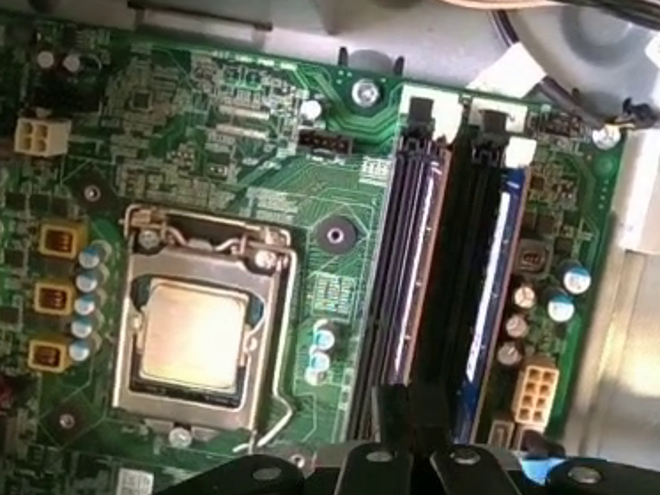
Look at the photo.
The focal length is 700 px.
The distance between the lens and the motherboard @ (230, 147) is 20.9 centimetres.
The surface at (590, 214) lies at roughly 20.8 centimetres from the camera.
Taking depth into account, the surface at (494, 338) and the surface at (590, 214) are 5.0 centimetres apart.
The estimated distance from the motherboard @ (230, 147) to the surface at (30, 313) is 8.3 centimetres.
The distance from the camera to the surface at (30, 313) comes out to 22.2 centimetres.
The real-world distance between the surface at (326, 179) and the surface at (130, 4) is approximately 7.9 centimetres.
